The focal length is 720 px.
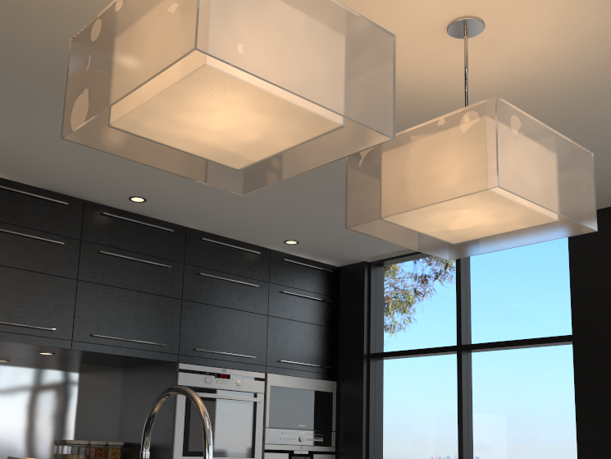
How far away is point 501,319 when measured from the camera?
4.60 metres

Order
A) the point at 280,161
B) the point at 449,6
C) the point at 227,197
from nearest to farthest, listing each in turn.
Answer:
1. the point at 280,161
2. the point at 449,6
3. the point at 227,197

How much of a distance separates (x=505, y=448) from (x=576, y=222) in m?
2.58

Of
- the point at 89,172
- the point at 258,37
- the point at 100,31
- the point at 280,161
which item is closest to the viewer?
the point at 258,37

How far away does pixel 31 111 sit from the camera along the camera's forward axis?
3.13 m

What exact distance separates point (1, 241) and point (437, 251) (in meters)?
2.41

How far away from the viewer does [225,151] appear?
1814 mm

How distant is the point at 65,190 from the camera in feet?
13.4

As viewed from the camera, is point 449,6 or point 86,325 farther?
point 86,325

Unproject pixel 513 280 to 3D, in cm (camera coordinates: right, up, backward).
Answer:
(130, -32, -460)

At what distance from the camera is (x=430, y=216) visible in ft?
7.44

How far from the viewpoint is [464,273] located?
4.87 m

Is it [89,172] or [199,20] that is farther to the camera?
[89,172]

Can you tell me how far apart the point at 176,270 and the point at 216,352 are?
1.93ft

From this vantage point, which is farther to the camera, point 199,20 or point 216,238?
point 216,238

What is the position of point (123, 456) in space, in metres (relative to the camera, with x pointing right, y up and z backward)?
(-1.21, -1.51, -4.65)

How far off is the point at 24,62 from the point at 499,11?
5.58 feet

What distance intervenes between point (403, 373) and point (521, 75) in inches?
108

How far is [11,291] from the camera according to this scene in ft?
12.4

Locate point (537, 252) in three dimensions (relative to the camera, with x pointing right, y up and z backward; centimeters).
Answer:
(142, -15, -453)

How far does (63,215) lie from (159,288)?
2.41ft

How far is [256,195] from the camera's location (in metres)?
4.11

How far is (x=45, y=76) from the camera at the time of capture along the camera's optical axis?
112 inches
